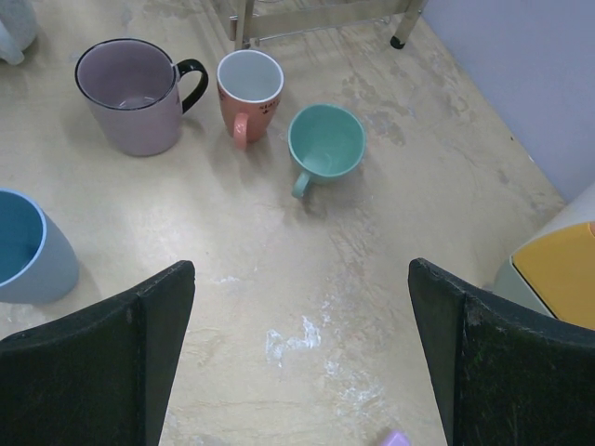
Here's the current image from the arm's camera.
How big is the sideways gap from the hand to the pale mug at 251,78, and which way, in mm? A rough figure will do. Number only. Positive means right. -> -55
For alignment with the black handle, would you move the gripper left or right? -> left
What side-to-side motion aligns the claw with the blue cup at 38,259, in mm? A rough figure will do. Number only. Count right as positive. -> -186
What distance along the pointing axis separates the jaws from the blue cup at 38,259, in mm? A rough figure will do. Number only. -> 60
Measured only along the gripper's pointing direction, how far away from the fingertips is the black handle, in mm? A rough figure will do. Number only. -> 281
